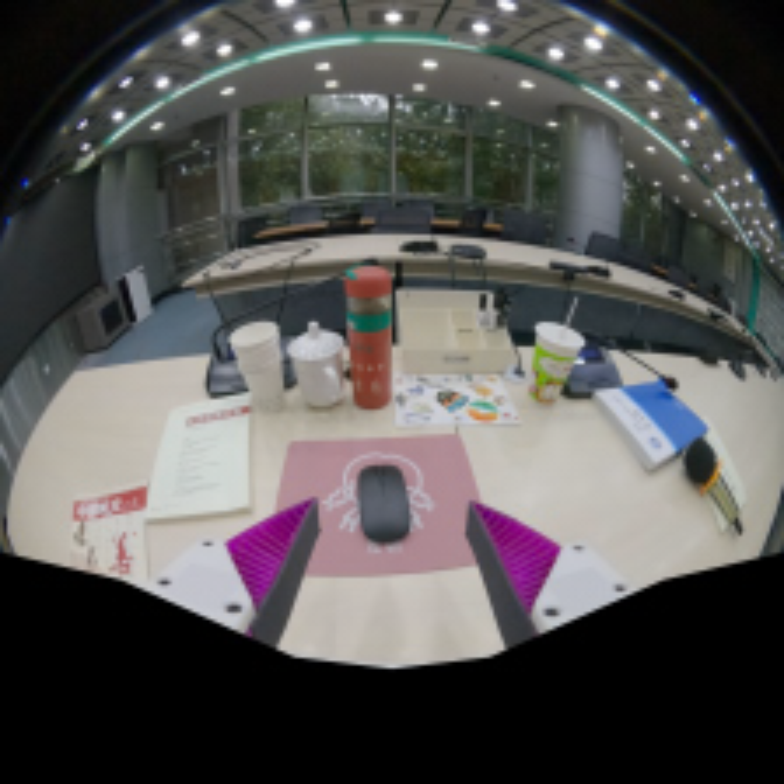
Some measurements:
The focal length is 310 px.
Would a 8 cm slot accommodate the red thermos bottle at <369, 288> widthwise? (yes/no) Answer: Yes
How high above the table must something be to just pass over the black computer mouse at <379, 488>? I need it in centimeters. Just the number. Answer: 2.4
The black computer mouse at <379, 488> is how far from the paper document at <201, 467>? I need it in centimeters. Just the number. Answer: 27.0
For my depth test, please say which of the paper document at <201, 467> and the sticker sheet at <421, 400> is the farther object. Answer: sticker sheet
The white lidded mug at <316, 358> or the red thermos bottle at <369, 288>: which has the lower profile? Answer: white lidded mug
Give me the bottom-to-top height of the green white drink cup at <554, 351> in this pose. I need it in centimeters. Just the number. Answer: 13.5
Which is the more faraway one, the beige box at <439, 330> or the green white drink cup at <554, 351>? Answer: beige box
